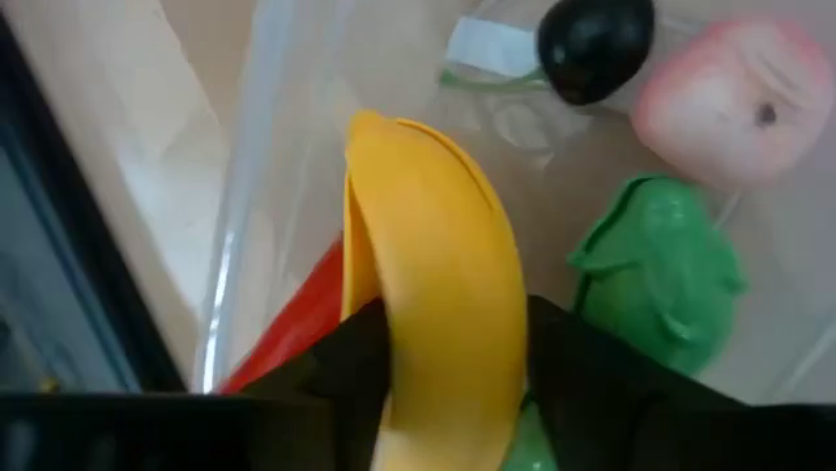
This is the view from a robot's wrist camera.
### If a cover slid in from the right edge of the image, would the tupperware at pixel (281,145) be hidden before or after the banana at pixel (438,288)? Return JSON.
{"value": "after"}

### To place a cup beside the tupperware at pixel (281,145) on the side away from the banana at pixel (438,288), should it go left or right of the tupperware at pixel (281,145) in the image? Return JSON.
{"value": "left"}

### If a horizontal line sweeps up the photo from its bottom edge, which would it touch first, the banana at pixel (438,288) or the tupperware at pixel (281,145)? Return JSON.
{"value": "the banana"}

